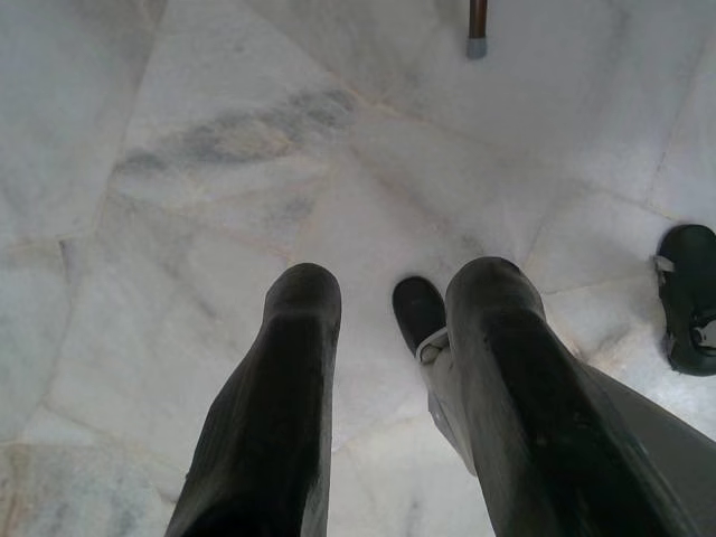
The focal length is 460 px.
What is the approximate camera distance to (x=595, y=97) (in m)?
0.566

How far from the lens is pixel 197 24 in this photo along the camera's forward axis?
24.57 inches

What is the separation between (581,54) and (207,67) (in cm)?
49.6

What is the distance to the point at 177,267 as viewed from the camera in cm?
65.5

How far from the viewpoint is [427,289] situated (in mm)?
596

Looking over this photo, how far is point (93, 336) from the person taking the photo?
684mm

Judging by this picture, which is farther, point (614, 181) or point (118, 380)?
point (118, 380)

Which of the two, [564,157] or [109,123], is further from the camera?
[109,123]

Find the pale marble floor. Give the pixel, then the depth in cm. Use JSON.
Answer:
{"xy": [168, 168], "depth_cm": 64.5}

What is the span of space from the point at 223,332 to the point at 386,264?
0.257 metres

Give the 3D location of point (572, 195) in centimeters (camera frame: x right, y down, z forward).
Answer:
(27.2, -9.4, 58.0)

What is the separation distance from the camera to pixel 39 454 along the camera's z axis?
712 millimetres

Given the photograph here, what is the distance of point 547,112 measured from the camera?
57.4cm

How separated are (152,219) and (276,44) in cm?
30.4

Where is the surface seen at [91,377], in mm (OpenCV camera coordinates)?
(-416, 168, 690)

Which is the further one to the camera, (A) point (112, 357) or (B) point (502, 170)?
(A) point (112, 357)

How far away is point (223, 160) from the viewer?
0.633 m

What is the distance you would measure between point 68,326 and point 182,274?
0.685ft
